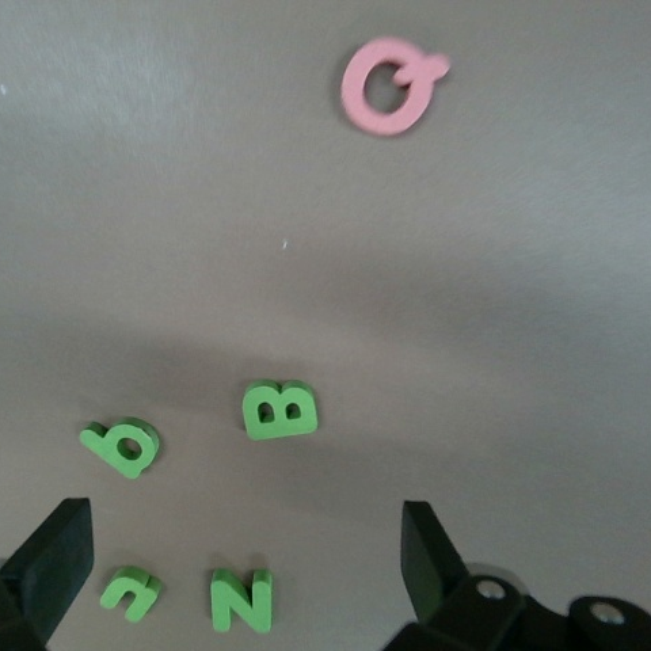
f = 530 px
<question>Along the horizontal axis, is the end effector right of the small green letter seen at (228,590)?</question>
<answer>Yes</answer>
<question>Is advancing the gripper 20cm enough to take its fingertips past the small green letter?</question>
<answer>Yes</answer>
